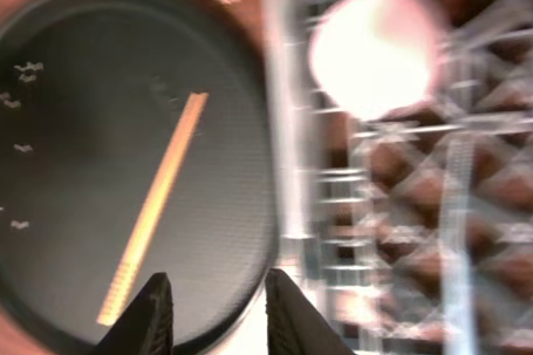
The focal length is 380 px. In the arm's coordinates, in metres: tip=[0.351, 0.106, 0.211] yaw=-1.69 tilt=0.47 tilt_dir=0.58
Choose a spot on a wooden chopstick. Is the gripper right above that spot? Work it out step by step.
Wooden chopstick: at (151, 210)
Going straight down, the gripper lands at: (289, 211)
Error right in the picture ≈ -0.138 m
Error up in the picture ≈ -0.027 m
Picture right, in the arm's axes = (cos(yaw), sin(yaw)) = (cos(-1.69), sin(-1.69)) = (-0.119, -0.993)
Picture up, in the arm's axes = (-sin(yaw), cos(yaw)) = (0.993, -0.119)
Move = error right * picture right + error up * picture up = -0.138 * (-0.119, -0.993) + (-0.027) * (0.993, -0.119) = (-0.010, 0.140) m
Goal = tip + move = (0.351, 0.106) + (-0.010, 0.140) = (0.341, 0.246) m
Length of the move = sqrt((-0.010)^2 + 0.140^2) = 0.140 m
Lined up (within 0.02 m)? 0.140 >= 0.02, so no
